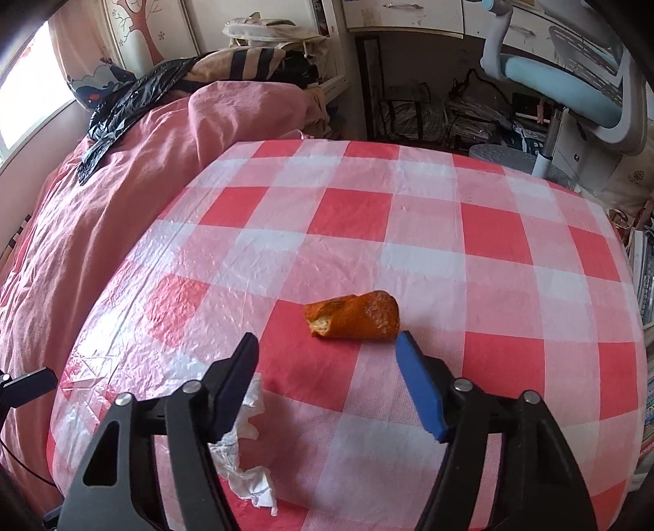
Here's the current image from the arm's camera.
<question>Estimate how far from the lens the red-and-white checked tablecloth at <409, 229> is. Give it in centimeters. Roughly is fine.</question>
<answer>17</answer>
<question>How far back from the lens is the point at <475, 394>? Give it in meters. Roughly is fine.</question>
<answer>0.06</answer>
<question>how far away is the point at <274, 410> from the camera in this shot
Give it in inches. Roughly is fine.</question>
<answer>4</answer>
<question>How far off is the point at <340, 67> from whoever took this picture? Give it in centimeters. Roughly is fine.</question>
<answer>64</answer>
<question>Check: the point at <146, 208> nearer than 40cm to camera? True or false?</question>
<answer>True.</answer>
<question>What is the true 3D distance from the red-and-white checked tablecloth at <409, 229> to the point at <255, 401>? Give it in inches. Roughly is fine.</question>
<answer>6</answer>
